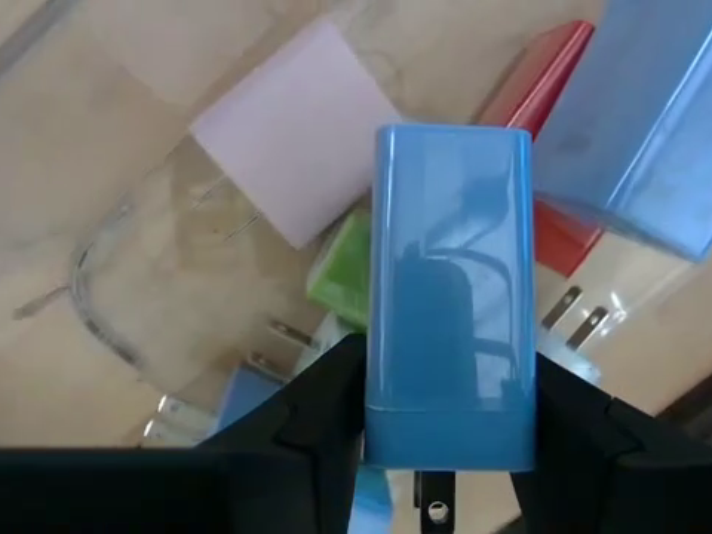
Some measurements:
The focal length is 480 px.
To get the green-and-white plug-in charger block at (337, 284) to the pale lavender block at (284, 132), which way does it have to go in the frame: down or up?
up

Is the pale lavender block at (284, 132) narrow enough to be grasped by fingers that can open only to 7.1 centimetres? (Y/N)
Y

